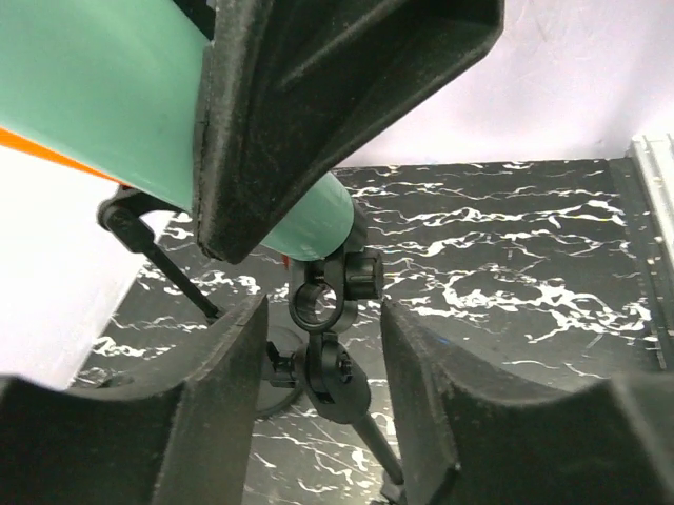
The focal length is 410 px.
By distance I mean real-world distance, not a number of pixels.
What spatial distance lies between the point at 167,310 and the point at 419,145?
47.4cm

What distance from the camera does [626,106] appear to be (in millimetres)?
569

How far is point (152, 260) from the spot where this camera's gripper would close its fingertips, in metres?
0.216

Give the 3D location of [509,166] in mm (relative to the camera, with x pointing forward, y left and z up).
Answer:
(633, -277, 138)

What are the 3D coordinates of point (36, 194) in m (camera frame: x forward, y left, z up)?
(0.523, 0.376, 0.079)

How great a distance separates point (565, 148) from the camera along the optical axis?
623 millimetres

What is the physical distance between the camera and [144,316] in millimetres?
613

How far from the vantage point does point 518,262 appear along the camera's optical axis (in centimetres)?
52.1

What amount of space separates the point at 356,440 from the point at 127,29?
17.31 inches

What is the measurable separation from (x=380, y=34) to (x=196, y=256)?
2.065 feet

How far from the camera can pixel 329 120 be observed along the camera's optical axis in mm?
86

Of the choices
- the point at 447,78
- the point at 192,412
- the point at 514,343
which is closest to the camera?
the point at 192,412

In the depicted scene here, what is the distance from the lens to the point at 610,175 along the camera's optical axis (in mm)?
576

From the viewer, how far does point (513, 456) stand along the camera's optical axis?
0.051 metres

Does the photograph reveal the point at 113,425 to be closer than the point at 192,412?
Yes

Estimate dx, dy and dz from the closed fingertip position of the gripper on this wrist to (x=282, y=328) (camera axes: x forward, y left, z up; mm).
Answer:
(383, 58, -76)

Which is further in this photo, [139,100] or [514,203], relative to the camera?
[514,203]

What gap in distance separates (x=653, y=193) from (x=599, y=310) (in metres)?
0.211

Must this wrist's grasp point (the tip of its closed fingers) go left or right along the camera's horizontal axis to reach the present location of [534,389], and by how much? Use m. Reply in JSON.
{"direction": "right", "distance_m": 0.034}

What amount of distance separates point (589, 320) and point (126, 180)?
0.505 m

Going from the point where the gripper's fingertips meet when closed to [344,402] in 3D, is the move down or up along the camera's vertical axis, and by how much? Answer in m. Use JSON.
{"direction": "down", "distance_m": 0.037}

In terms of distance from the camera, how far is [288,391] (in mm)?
466

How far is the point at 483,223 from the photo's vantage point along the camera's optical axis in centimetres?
57.5

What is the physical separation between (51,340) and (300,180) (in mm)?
597

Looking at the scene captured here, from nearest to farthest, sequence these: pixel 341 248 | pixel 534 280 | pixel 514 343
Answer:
pixel 341 248 → pixel 514 343 → pixel 534 280

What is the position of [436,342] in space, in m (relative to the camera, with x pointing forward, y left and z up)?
(0.099, -0.026, -0.021)

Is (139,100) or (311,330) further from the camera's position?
(311,330)
